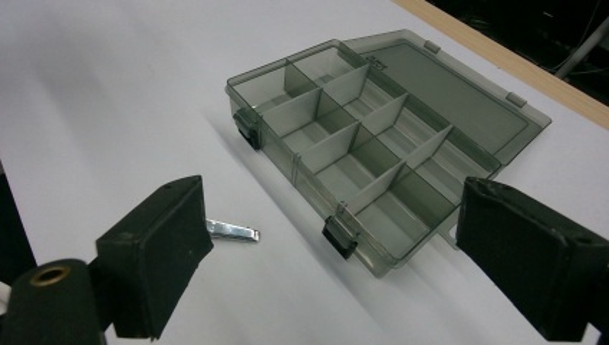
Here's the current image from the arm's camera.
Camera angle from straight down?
About 36 degrees

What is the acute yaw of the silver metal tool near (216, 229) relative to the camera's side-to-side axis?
About 3 degrees

